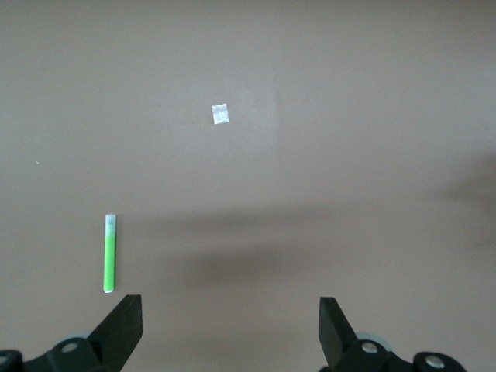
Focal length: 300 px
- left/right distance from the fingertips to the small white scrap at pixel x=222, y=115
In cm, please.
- 3.5 centimeters left
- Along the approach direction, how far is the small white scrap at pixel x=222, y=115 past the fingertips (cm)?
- 32.8 centimeters
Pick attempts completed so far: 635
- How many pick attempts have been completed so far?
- 635 pick attempts
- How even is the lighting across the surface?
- It is somewhat uneven, with soft, blurry shadows on the surface and darker areas near the edges.
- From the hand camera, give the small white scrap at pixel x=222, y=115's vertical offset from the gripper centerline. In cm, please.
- 15.1 centimeters up
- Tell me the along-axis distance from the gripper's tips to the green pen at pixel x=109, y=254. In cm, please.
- 32.5 centimeters
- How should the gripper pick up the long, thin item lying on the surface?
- Close the jaws gently across its narrow width, near the middle.
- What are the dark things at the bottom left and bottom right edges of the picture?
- The gripper's black fingers
